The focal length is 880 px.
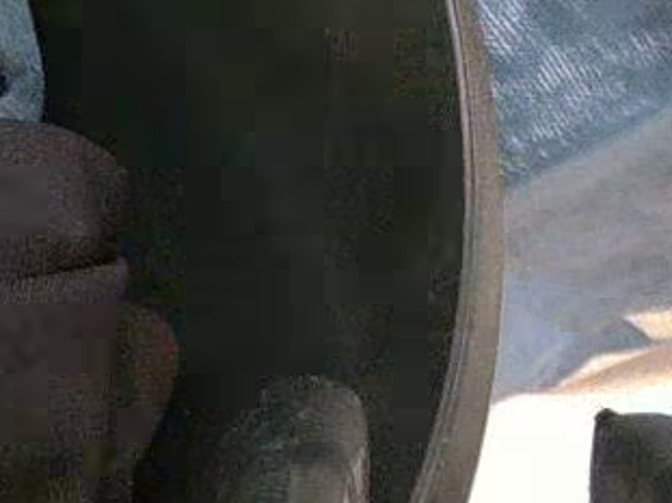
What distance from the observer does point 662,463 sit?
76mm

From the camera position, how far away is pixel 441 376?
11.7cm

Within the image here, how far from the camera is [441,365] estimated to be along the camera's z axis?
0.118 m

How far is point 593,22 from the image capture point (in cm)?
26.2

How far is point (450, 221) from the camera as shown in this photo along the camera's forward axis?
0.132m

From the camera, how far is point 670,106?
0.268 metres

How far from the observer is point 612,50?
10.45 inches

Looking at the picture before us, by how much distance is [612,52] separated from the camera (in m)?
0.266

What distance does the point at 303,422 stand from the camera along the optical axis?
0.072 m
